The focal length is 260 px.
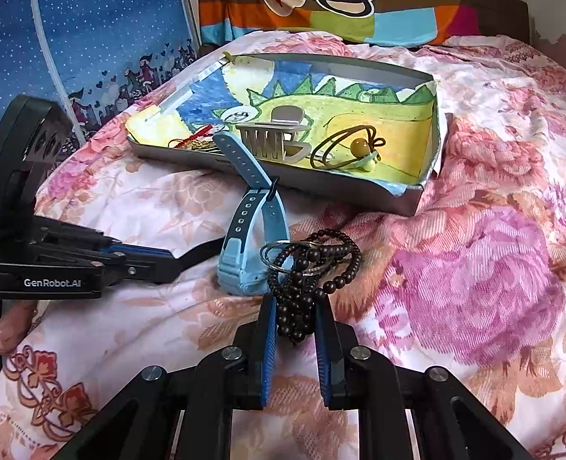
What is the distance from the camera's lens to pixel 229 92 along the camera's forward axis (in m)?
0.362

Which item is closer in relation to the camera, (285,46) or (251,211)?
(251,211)

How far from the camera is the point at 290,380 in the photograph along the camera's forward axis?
113 millimetres

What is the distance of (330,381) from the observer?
65mm

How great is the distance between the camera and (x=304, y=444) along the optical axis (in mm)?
94

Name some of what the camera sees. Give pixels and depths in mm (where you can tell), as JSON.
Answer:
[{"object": "grey tray", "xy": [332, 191], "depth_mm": 197}, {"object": "silver key ring", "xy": [277, 255]}, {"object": "blue watch", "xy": [247, 247], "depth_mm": 160}, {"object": "blue cloth", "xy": [98, 25]}]

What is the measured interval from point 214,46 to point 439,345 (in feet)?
5.129

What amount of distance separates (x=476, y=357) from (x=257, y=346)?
123mm

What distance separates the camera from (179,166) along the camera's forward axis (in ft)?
0.891

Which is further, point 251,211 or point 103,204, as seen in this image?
point 103,204

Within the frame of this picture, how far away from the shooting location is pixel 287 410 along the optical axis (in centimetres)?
10.8

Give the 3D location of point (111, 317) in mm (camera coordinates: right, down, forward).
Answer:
(-119, 60, 145)

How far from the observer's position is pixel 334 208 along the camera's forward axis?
8.58 inches

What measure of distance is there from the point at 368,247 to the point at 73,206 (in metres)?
0.334

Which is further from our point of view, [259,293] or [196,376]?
[259,293]

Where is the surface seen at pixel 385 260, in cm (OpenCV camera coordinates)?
(5.9, 1.7, 14.3)

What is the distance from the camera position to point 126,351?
0.121 metres

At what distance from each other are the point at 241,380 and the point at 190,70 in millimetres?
602
